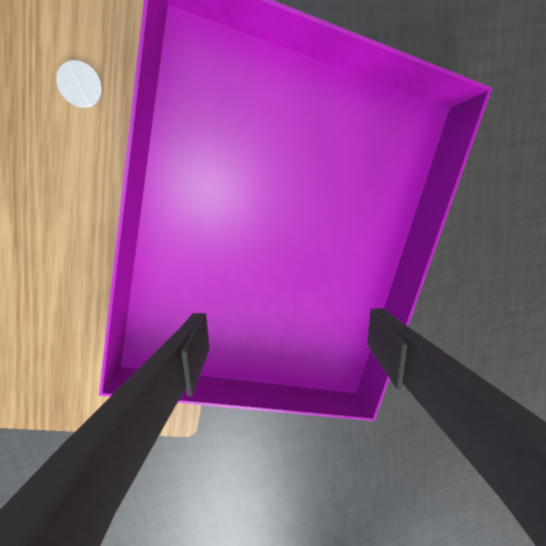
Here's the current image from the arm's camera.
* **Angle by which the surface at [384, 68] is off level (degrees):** 90
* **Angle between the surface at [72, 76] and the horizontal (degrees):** 0
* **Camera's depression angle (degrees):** 74
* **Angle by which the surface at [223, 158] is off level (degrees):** 0
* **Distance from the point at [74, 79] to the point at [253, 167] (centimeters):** 11.7
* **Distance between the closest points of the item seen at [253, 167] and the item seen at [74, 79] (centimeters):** 2.9
